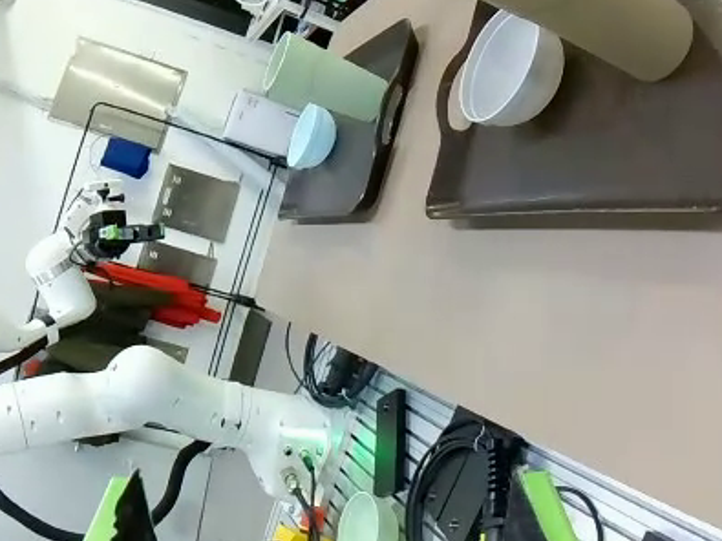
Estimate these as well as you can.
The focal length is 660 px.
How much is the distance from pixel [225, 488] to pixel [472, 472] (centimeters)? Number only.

365

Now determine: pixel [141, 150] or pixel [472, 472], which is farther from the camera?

pixel [141, 150]

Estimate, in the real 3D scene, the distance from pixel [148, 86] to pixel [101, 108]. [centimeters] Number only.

34

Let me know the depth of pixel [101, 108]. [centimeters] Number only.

393

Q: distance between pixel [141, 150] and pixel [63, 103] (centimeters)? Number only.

61

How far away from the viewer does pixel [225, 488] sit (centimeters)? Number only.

402

